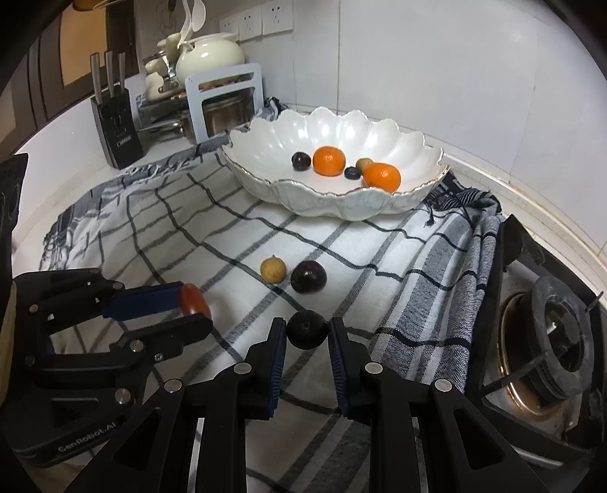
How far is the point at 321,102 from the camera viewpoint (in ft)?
1.301

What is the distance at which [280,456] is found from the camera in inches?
4.24

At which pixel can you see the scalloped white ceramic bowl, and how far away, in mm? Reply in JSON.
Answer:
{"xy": [379, 132], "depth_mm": 334}

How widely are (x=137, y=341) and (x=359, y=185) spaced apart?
0.940 ft

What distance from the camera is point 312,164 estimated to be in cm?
30.2

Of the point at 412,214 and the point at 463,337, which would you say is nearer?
the point at 463,337

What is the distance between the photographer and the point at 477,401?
83 mm

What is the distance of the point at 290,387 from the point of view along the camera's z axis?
14.1 centimetres

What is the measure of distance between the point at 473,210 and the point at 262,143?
0.314 m

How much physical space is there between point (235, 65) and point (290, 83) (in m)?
0.130

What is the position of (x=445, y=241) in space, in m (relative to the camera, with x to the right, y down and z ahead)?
(0.145, -0.020, 0.213)

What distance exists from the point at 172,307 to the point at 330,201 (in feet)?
0.470

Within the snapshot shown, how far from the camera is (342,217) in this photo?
221 mm

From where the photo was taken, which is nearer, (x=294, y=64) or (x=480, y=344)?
(x=480, y=344)

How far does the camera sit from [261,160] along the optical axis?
0.307m

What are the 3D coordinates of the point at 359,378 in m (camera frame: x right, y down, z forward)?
(0.019, 0.042, 0.074)

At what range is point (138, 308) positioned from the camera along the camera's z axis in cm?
11.1

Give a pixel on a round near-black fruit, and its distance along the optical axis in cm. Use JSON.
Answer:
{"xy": [307, 329], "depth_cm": 11.8}
